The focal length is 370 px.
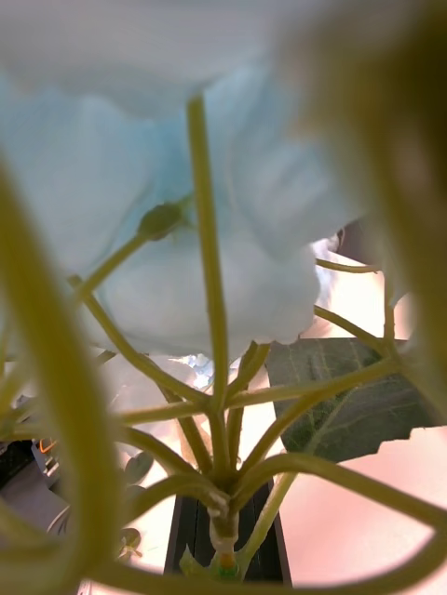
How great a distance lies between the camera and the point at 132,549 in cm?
55.1

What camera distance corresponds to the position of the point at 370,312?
67.6 cm

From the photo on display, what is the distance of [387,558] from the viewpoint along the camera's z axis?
0.387 metres

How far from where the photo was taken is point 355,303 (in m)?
0.716

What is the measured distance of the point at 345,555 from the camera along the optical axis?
409 millimetres

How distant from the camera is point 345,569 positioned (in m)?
0.399

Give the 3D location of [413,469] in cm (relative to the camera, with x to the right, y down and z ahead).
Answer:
(23.7, 20.8, 43.9)

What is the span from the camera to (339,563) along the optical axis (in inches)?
16.01

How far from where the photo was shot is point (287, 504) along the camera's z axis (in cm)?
48.7

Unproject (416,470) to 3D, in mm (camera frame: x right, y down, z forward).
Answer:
(239, 208, 436)

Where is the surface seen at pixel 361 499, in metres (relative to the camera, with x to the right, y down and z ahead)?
(0.175, 0.246, 0.443)

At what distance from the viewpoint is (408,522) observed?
1.318 ft

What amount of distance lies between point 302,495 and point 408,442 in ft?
0.508
